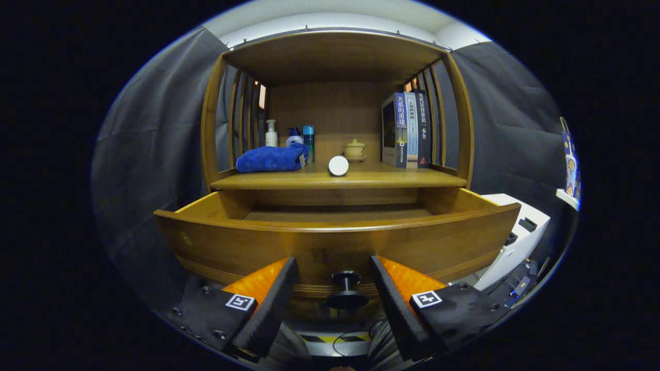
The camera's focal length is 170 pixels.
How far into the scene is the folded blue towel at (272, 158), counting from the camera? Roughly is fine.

It's about 39 cm away.

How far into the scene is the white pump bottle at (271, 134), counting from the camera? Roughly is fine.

It's about 56 cm away.

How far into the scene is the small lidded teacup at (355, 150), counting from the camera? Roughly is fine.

It's about 53 cm away.

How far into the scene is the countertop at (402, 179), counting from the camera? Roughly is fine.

It's about 30 cm away.

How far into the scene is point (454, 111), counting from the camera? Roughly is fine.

It's about 95 cm away.

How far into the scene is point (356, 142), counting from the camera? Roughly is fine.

It's about 54 cm away.

